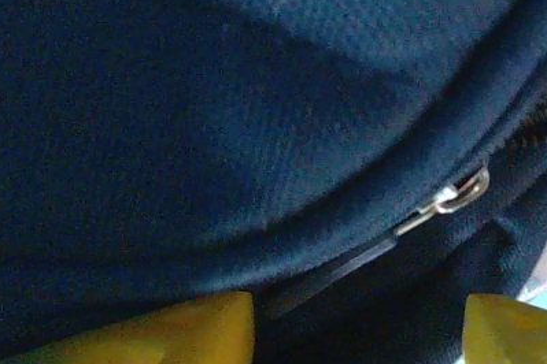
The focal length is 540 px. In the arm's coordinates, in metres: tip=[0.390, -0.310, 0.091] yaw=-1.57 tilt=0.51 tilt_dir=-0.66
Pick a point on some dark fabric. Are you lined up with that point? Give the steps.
Dark fabric: at (185, 2)
Where the gripper would land: (338, 294)
Error right in the picture ≈ -0.027 m
Error up in the picture ≈ 0.052 m
Picture right, in the arm's axes = (cos(yaw), sin(yaw)) = (cos(-1.57), sin(-1.57)) = (0.001, -1.000)
Picture up, in the arm's axes = (-sin(yaw), cos(yaw)) = (1.000, 0.001)
Move = error right · picture right + error up · picture up = -0.027 · (0.001, -1.000) + 0.052 · (1.000, 0.001) = (0.052, 0.027) m
New position = tip + move = (0.390, -0.310) + (0.052, 0.027) = (0.442, -0.283) m
Distance to move = √(0.052² + 0.027²) = 0.059 m
Lined up (within 0.02 m)? 0.059 ≥ 0.02, so no
